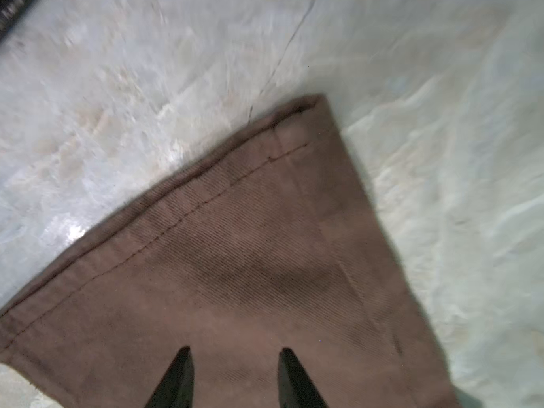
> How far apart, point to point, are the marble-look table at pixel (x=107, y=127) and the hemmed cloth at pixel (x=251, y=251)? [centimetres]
~8.7 centimetres
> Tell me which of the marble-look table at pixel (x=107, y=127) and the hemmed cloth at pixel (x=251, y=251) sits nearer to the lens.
The marble-look table
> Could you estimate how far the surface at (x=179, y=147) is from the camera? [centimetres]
~11.6 centimetres
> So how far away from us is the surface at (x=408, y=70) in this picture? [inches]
~4.8 inches
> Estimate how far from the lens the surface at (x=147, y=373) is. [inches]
~6.0 inches
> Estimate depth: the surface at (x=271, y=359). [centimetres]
~16.1 centimetres
